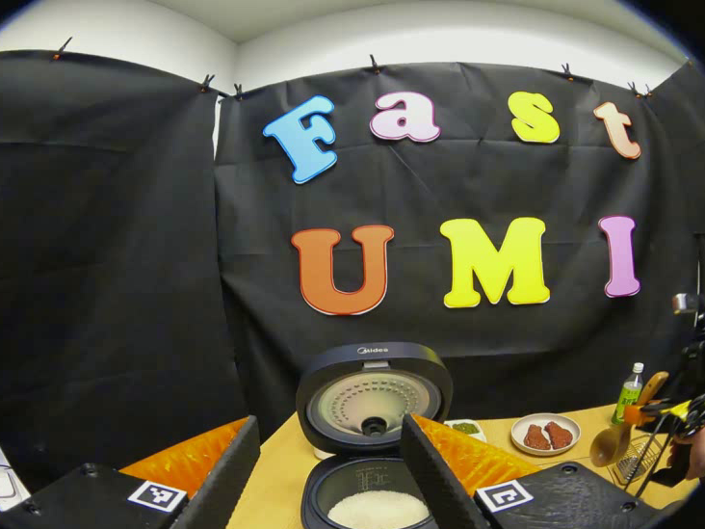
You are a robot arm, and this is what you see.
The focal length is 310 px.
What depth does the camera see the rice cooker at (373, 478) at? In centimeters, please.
It's about 40.2 cm away.

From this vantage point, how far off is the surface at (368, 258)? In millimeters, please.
It's about 905 mm away.

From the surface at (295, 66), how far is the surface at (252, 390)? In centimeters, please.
approx 141.4 cm

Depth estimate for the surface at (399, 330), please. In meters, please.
The depth is 0.875 m.

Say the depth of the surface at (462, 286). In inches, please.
The depth is 33.3 in.

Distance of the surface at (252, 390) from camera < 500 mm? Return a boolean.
False

